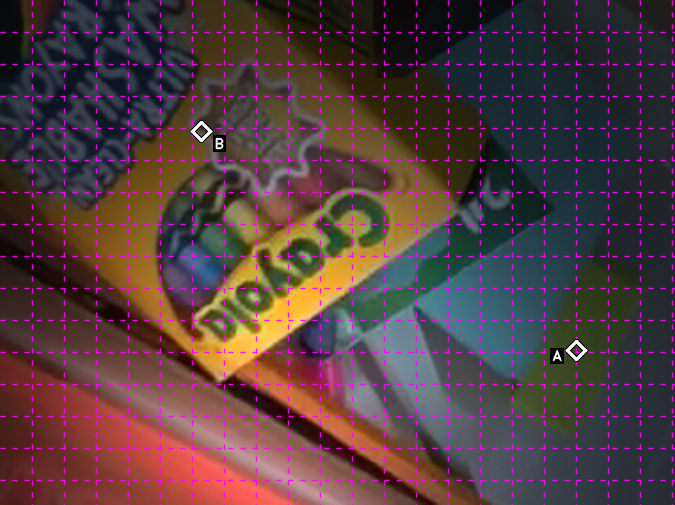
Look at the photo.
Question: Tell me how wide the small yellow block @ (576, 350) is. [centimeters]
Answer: 1.9 cm

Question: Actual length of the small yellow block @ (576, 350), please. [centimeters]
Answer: 4.6 cm

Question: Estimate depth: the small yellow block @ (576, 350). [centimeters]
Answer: 19.5 cm

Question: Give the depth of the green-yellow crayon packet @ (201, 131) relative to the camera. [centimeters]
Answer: 12.7 cm

